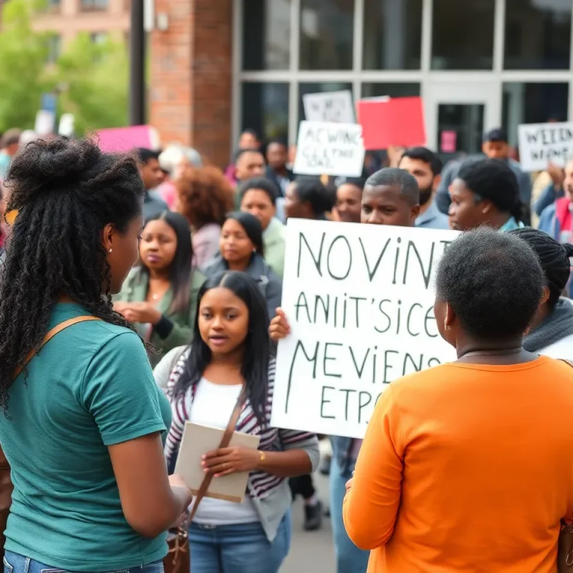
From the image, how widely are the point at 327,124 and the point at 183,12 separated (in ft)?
20.2

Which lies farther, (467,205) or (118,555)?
(467,205)

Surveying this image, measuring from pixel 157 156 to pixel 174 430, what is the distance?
5240 millimetres

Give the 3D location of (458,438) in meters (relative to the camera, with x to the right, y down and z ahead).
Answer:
(0.37, 0.33, 2.17)

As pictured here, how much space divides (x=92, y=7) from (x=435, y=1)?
52.8 metres

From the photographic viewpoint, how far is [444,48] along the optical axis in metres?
13.7

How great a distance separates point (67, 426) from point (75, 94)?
121 feet

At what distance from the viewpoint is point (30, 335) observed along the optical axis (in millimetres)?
2270

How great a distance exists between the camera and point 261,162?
29.9ft

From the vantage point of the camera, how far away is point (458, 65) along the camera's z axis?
1366cm

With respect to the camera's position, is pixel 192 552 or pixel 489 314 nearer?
pixel 489 314

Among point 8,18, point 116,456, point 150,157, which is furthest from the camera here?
point 8,18

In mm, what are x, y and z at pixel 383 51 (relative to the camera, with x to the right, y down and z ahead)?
(1345, -3278, 14016)

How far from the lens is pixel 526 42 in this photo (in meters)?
13.3

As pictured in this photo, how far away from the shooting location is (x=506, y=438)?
2.18 meters

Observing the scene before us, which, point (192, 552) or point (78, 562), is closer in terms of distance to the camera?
point (78, 562)

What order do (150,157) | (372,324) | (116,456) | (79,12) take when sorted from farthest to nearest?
(79,12), (150,157), (372,324), (116,456)

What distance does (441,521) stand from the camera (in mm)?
2240

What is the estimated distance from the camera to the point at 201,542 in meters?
3.72

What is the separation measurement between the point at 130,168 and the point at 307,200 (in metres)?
4.51

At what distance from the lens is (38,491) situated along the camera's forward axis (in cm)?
234

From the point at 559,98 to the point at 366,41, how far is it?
278 centimetres

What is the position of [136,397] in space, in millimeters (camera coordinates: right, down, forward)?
(-332, 244, 2225)
